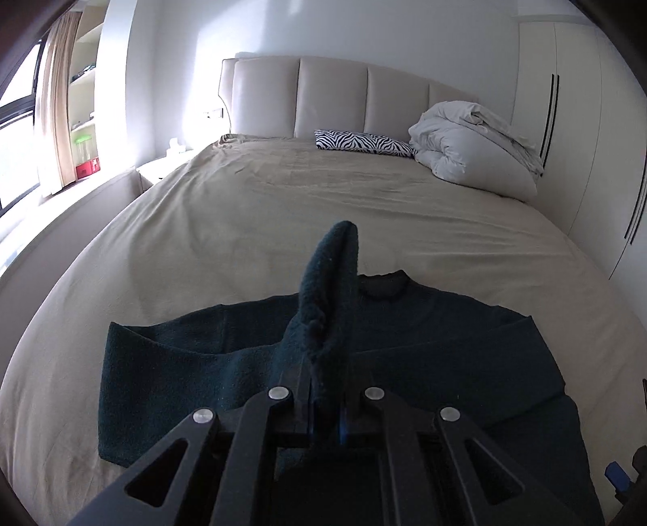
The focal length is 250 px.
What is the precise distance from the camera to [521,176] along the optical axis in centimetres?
84.4

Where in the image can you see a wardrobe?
[582, 121]

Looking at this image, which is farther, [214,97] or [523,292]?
[214,97]

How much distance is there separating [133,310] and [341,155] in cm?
112.6

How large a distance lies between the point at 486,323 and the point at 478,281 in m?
0.116

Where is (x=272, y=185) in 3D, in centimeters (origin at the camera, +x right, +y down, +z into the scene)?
(-14.6, -26.0, 64.9)

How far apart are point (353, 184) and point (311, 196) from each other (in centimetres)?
20.3

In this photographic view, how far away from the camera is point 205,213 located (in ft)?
1.599

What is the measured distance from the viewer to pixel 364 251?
420 millimetres

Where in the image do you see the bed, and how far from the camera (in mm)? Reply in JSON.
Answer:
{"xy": [283, 211], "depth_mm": 519}

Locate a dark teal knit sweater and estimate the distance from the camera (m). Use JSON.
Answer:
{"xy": [425, 344], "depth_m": 0.266}

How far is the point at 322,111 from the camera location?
1.310m

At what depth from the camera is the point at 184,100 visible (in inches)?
49.41

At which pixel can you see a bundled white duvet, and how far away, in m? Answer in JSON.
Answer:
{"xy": [473, 142], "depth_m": 0.804}

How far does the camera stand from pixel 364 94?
125.4 cm

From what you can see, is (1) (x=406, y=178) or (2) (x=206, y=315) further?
(1) (x=406, y=178)

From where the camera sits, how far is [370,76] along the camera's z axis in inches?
46.47

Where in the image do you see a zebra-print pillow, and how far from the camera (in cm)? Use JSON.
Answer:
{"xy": [364, 143], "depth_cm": 122.0}

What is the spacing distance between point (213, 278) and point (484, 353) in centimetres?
37.6

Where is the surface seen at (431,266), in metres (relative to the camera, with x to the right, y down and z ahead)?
(0.185, -0.022, 0.402)

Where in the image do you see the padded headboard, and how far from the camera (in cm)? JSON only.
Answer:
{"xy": [332, 97], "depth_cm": 126.1}

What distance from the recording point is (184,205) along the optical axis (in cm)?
51.6

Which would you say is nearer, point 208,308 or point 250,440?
point 250,440
